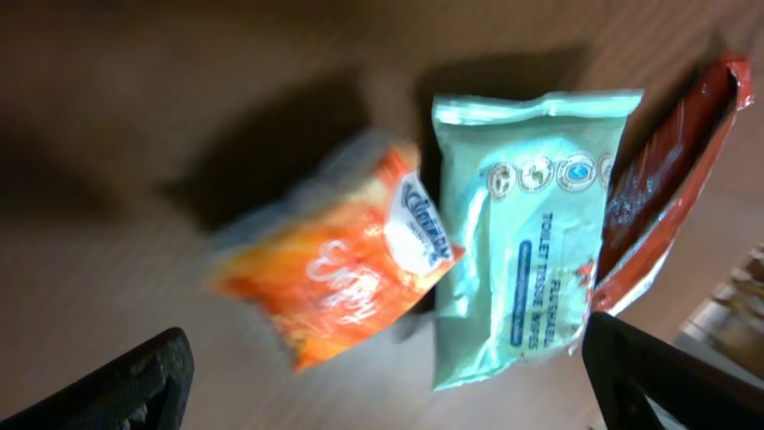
* **the packet at pixel column 529, row 149 lateral position vs fingertips:** 5.6 cm to the right.
* **approach-axis distance from fingertips to the packet at pixel column 529, row 149:** 7.1 cm.
